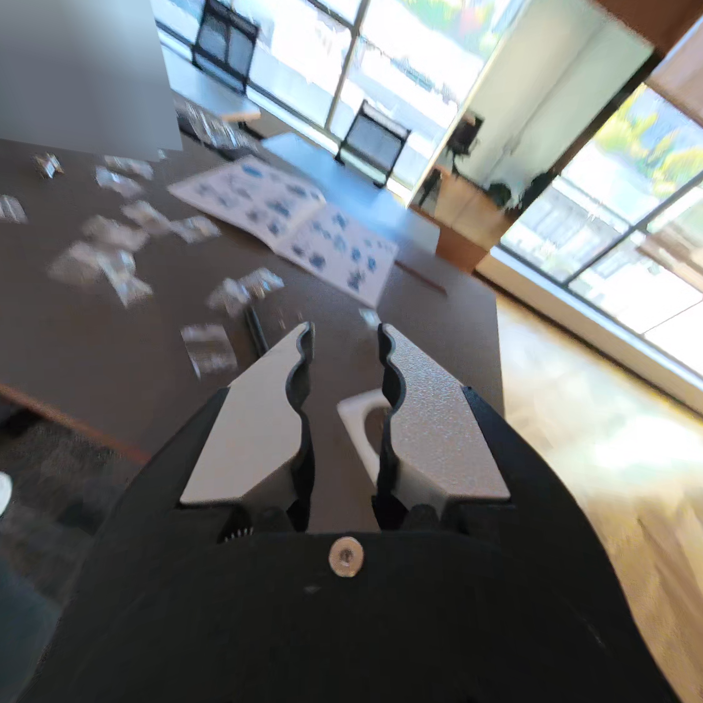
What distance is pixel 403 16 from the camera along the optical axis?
2.580 metres

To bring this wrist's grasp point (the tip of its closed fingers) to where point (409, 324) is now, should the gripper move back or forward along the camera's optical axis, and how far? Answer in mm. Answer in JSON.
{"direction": "forward", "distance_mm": 419}

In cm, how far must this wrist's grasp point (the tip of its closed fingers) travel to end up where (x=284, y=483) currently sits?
9.6

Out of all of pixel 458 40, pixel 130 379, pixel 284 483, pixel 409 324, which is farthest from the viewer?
pixel 458 40

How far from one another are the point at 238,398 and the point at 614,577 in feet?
0.302

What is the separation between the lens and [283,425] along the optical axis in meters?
0.080

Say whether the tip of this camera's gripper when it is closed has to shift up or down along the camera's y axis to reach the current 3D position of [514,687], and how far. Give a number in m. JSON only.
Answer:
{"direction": "down", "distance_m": 0.056}

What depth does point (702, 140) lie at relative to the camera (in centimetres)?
251.3

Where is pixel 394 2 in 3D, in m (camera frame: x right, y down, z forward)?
(0.371, -3.011, 2.541)

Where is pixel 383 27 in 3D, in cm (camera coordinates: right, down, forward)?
(28.9, -292.1, 265.7)

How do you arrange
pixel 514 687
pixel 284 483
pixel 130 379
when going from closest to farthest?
pixel 514 687 → pixel 284 483 → pixel 130 379

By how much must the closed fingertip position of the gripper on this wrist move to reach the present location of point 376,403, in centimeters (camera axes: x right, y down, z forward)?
(3.7, 8.6, 26.0)

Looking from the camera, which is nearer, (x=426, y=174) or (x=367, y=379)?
(x=367, y=379)

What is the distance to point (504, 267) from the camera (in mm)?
3385

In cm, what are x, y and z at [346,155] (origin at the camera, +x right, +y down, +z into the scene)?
(-4.2, -154.4, 232.7)

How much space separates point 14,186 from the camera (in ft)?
1.260

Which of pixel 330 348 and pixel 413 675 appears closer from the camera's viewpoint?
pixel 413 675

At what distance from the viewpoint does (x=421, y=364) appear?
10.3 cm

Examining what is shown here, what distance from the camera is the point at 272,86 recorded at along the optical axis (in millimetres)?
3199

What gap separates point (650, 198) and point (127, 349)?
169.62 inches

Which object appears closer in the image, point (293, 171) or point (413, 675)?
point (413, 675)

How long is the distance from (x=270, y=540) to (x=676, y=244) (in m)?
4.615

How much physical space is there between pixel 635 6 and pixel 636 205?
1.604 metres

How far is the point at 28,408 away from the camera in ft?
3.523

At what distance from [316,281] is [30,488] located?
122.0cm

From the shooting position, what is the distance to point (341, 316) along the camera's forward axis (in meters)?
0.501

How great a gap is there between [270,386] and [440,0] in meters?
3.862
